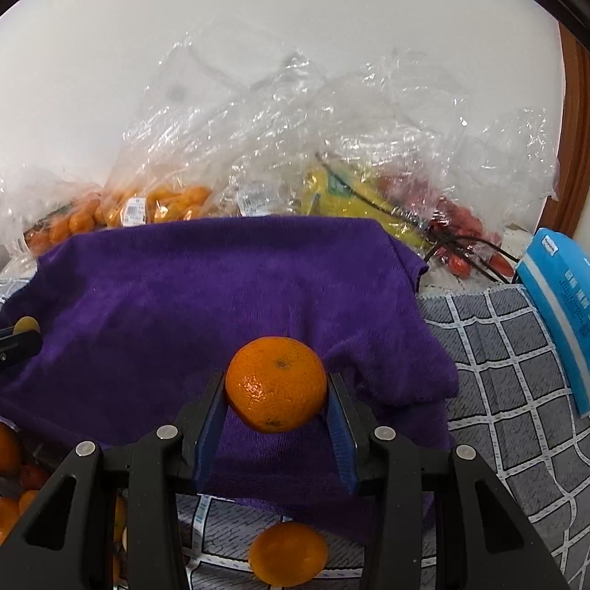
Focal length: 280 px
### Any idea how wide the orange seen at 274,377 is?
Something like 40 mm.

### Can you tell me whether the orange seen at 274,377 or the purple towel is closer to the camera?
The orange is nearer the lens.

